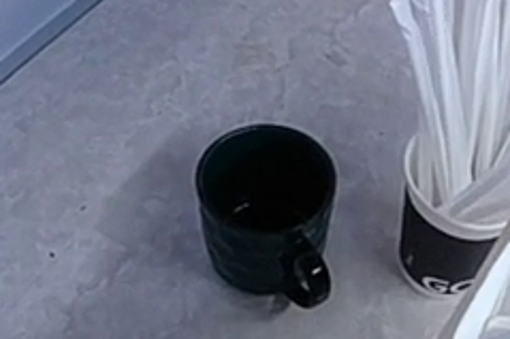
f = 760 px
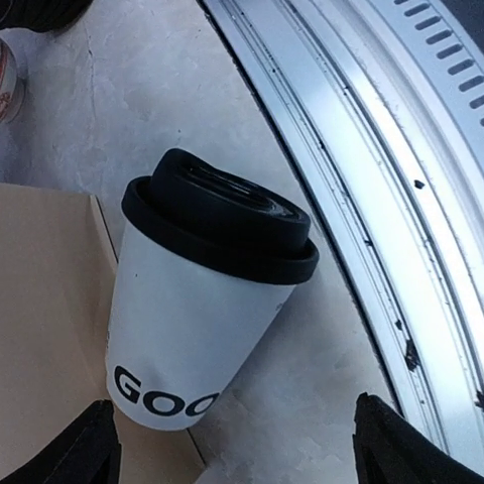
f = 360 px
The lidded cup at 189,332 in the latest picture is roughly 2.8 in across.
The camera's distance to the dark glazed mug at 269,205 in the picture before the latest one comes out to 21.4 in.
